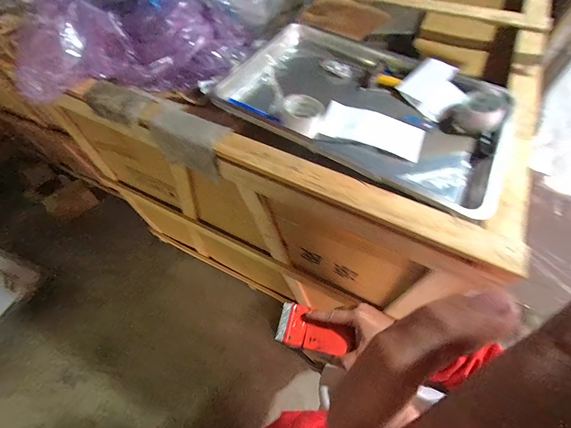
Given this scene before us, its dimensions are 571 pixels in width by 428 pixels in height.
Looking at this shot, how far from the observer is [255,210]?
731 millimetres

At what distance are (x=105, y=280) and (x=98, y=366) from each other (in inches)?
20.83

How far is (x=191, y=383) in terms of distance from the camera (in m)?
1.241

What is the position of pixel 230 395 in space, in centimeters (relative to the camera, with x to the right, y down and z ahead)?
(-24.1, 80.1, 122.0)

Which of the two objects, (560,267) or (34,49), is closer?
(34,49)

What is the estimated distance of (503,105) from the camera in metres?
0.604

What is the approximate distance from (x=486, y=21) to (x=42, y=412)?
2.153m

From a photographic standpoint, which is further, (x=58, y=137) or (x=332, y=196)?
(x=58, y=137)

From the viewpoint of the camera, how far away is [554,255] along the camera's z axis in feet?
3.058

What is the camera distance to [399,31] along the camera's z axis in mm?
951

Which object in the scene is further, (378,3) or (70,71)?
(378,3)

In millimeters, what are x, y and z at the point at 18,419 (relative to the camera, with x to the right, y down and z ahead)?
(-1091, 840, 1130)

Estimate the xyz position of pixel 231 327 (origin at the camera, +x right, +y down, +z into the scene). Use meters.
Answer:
(-0.263, 0.556, 1.359)

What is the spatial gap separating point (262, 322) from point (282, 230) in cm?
77.3

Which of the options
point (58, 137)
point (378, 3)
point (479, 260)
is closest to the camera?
point (479, 260)

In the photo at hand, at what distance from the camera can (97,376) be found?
1.245 meters

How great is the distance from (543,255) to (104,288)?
2.081 m

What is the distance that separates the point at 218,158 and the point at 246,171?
0.217 feet

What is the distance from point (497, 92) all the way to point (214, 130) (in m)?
0.623

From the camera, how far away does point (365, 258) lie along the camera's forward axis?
2.217 feet

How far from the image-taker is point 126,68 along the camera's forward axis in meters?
0.742

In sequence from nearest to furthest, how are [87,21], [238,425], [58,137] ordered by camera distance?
[87,21] → [238,425] → [58,137]

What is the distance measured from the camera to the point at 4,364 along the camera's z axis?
4.352 ft
